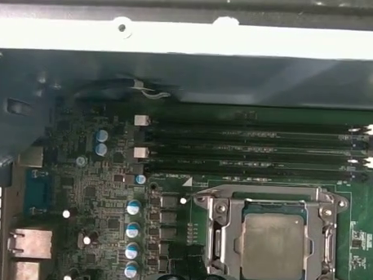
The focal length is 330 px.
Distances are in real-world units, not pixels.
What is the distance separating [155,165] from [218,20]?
15.4 centimetres

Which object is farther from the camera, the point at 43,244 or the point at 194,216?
the point at 194,216

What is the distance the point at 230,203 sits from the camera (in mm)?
213

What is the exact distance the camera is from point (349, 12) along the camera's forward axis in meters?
0.072

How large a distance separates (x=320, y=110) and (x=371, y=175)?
0.181 ft

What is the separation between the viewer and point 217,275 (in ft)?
0.395

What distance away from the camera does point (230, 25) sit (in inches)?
2.81

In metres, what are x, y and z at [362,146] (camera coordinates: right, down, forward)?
(0.113, 0.004, 0.215)

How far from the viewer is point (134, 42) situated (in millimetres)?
70

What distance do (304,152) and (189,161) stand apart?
7.7 centimetres

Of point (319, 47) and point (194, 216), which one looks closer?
point (319, 47)

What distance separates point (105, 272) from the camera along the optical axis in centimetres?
21.6

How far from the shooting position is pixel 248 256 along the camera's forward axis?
0.214 m

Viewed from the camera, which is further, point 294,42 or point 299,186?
point 299,186

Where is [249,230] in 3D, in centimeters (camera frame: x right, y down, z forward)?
(4.0, 5.8, 21.3)

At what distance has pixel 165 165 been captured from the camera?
0.218 meters

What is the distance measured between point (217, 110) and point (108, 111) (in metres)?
0.074

